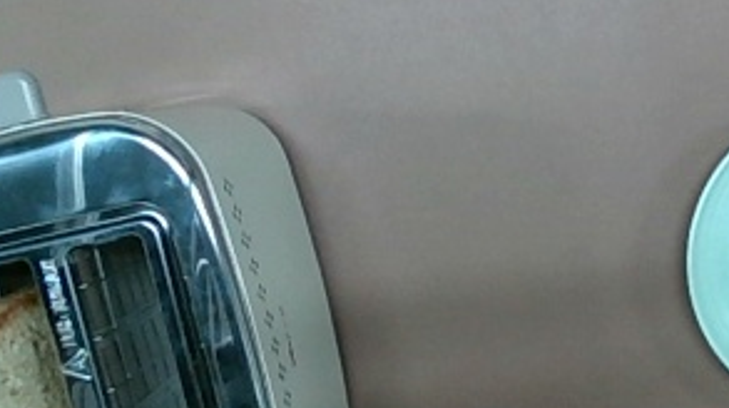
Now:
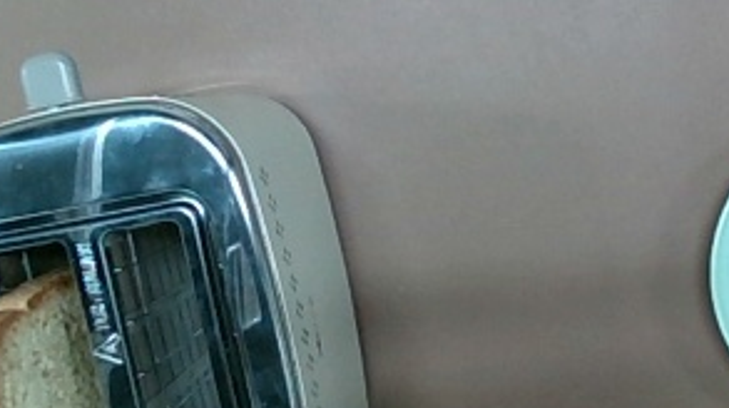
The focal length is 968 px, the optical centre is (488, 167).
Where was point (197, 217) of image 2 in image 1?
[161, 231]
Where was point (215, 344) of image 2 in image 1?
[182, 357]
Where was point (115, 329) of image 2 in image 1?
[83, 345]
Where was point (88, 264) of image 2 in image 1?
[52, 282]
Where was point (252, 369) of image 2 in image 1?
[221, 381]
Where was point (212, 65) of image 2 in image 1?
[182, 78]
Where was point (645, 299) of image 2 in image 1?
[624, 297]
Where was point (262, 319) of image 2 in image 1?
[229, 331]
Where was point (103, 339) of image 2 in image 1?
[70, 355]
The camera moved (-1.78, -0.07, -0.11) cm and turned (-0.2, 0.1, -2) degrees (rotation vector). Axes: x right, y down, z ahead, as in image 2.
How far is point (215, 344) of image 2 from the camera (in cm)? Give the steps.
In image 1: (182, 357)
Lens distortion: small
Corrected for the turn = (182, 357) rotated by (0.2, -0.1, 2) degrees = (174, 343)
Shift in x = 174 - 215 = -41 px
Pixels from centre = 174 - 488 = -314 px
Depth = (focal length · move right - pixels from centre · move ahead) / shift = (968 · (-1.78) - (-314) · (-0.11)) / (-41) = (-1723.04 - 34.54) / (-41) = -1757.58 / (-41) = 42.9 cm
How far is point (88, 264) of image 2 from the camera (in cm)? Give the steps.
In image 1: (52, 282)
Lens distortion: small
Corrected for the turn = (52, 282) rotated by (0.2, -0.1, 2) degrees = (46, 263)
Shift in x = 46 - 88 = -42 px
Pixels from centre = 46 - 488 = -442 px
Depth = (focal length · move right - pixels from centre · move ahead) / shift = (968 · (-1.78) - (-442) · (-0.11)) / (-42) = (-1723.04 - 48.62) / (-42) = -1771.66 / (-42) = 42.2 cm
